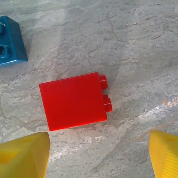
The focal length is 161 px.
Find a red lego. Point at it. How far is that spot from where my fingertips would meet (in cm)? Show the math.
Where the fingertips would meet: pixel (98, 140), depth ≈ 9.3 cm
Red lego: pixel (72, 101), depth ≈ 10.4 cm
Ahead = object depth - fingertip depth = 10.4 - 9.3 = 1.1 cm
Right of the fingertips ≈ -1.7 cm
Down from the fingertips ≈ -2.1 cm
Total distance = √(ahead² + right² + down²) = √(1.1² + (-1.7)² + (-2.1)²) = 2.9 cm
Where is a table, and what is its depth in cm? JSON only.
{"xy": [159, 43], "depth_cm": 13.1}
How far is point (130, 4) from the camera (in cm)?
12.9
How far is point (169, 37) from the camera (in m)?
0.131
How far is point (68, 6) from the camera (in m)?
0.128
